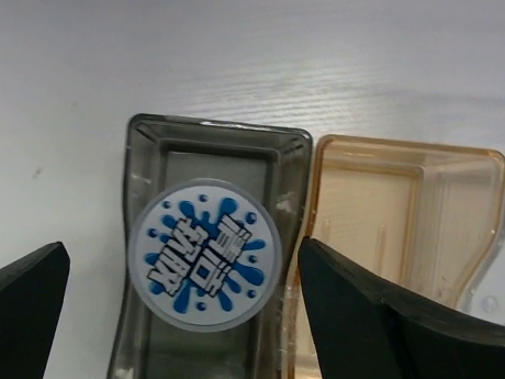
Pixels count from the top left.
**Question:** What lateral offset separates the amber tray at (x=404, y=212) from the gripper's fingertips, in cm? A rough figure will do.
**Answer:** Looks like 12 cm to the right.

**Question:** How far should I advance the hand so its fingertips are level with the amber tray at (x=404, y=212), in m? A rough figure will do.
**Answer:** It's 0.07 m.

